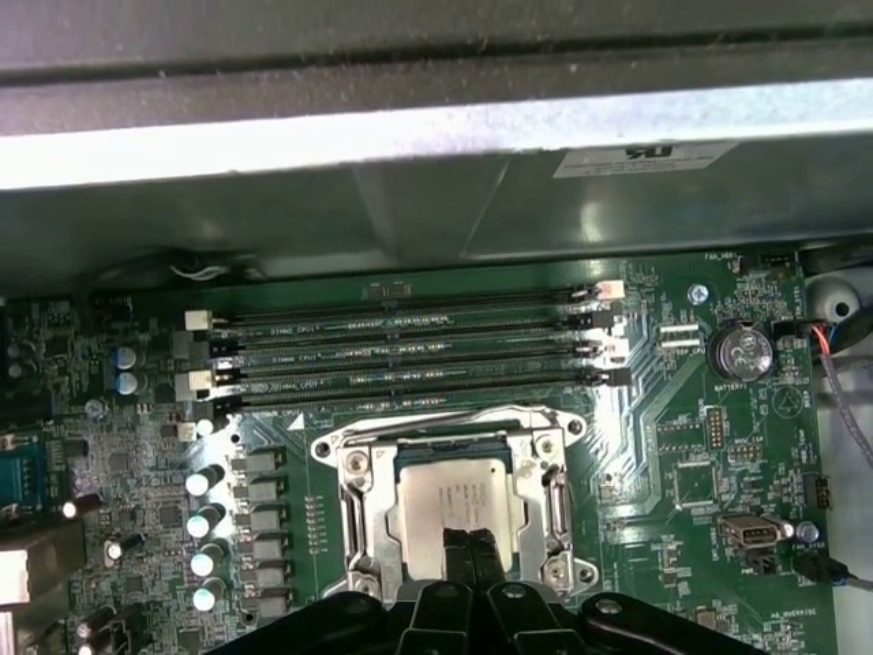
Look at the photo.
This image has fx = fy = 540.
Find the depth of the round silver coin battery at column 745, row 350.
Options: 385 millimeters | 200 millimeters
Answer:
200 millimeters
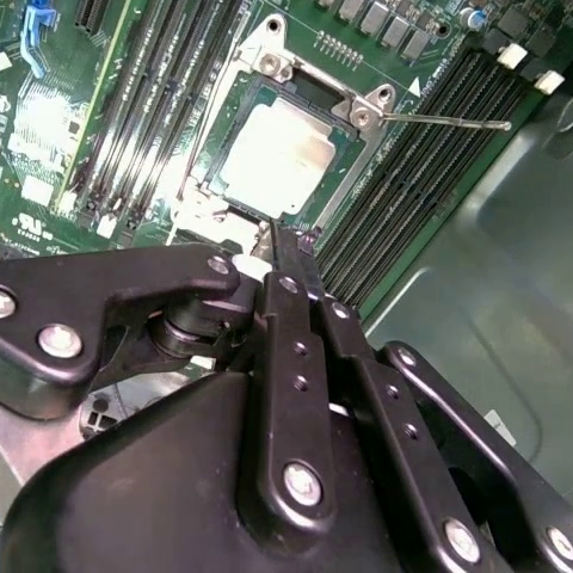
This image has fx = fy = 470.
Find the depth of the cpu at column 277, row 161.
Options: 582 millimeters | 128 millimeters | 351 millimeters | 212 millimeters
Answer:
212 millimeters
